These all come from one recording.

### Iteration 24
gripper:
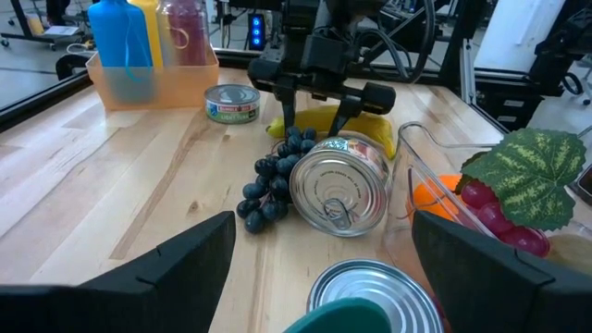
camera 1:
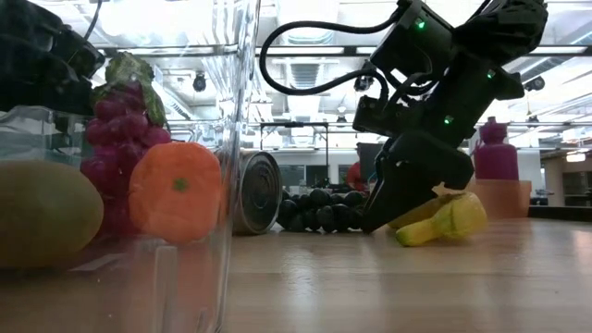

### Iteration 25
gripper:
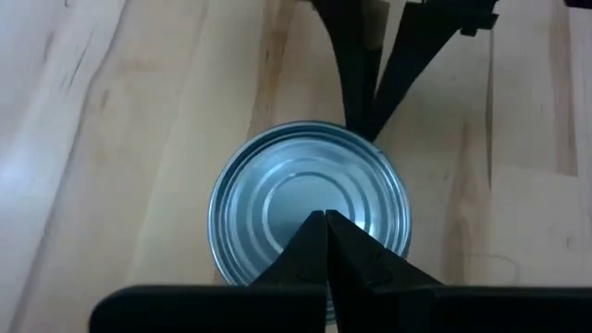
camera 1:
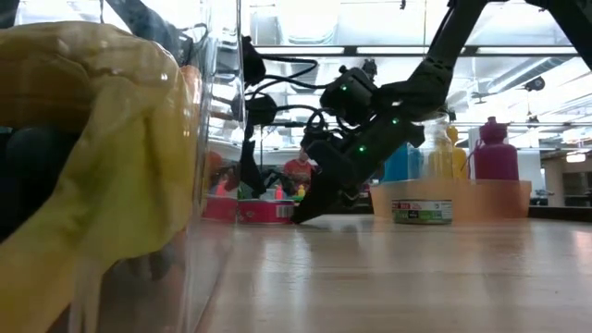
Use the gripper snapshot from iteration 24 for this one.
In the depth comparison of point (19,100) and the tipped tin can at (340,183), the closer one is the tipped tin can at (340,183).
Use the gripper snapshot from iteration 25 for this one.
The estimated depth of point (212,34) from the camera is 184 mm.
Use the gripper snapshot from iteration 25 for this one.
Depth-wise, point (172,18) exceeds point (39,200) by 29 mm.
